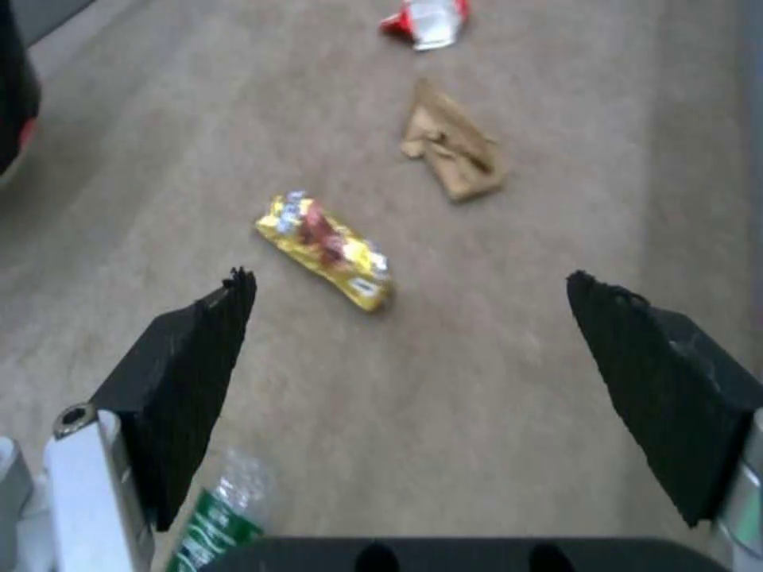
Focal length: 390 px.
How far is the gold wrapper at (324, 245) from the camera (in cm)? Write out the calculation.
Physical size ≈ 18.7 cm
Endpoints: (270, 204), (390, 294)
Size in pixels = √((390 − 270)² + (294 − 204)²) = 150 px
Depth = focal length × physical size / size in pixels = 390 × 18.7 / 150 = 48.6 cm
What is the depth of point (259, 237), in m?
0.507
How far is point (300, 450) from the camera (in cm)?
38.3
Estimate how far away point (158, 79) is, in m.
0.679
